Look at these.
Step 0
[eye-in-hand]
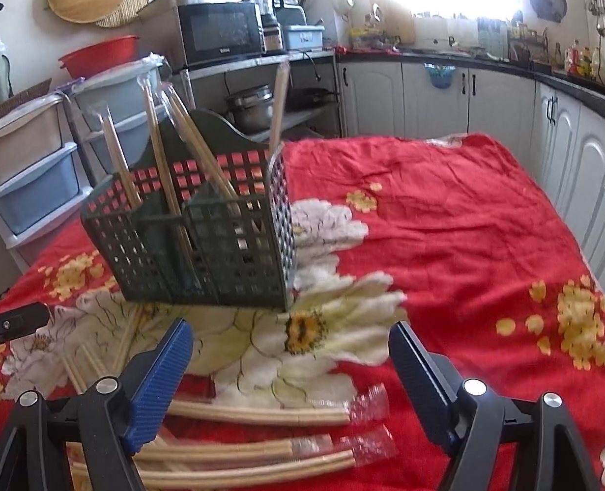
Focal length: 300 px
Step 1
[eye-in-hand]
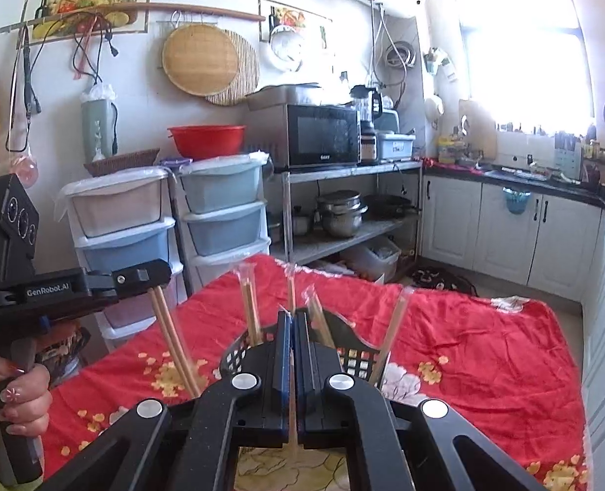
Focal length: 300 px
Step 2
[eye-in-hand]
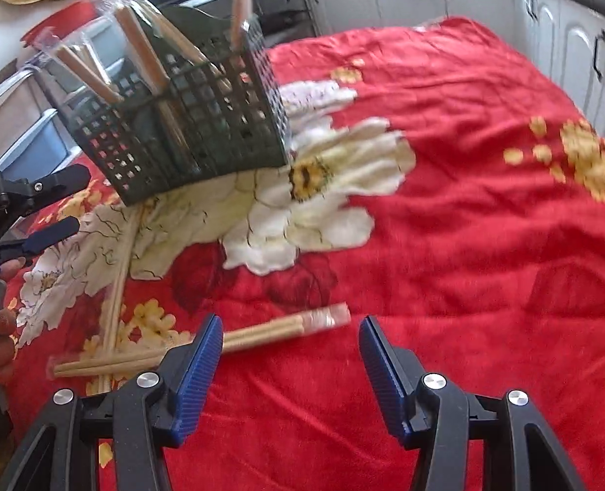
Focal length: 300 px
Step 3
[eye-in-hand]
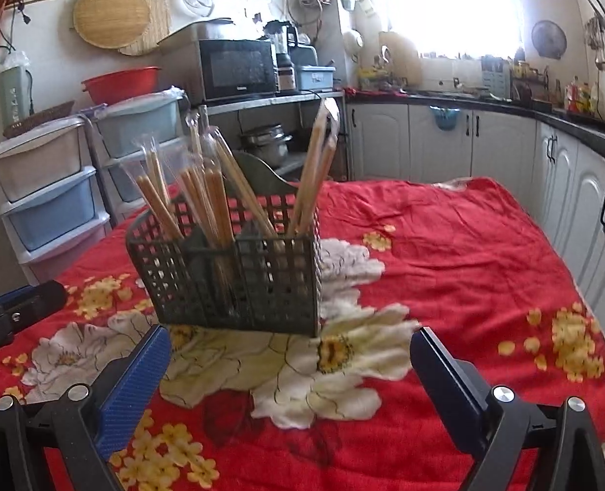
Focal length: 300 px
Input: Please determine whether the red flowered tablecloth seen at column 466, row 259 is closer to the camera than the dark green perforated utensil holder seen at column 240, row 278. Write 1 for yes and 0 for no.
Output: 0
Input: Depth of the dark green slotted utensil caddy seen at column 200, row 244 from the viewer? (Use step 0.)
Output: 21.5 centimetres
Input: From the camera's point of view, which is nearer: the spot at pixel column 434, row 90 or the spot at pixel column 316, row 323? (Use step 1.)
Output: the spot at pixel column 316, row 323
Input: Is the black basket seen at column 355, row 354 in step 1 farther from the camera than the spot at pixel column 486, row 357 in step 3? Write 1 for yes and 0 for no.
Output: 1
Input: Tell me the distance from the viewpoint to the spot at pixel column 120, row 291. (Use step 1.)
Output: 17.6 centimetres
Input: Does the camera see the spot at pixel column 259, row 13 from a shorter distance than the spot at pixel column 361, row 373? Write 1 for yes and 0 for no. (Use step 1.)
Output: 0
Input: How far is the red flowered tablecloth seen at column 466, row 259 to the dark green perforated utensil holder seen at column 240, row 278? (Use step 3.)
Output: 27.0 centimetres
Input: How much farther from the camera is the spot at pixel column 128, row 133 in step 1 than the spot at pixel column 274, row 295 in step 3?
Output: 75.2 centimetres
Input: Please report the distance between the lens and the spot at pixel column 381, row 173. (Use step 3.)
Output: 198.2 centimetres
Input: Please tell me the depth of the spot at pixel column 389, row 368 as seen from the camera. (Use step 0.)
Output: 18.9 centimetres
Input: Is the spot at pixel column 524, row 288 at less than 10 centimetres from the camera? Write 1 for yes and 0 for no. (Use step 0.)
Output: 0
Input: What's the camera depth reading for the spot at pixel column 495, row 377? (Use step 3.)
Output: 19.4 centimetres
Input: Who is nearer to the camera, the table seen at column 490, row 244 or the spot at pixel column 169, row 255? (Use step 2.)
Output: the table seen at column 490, row 244
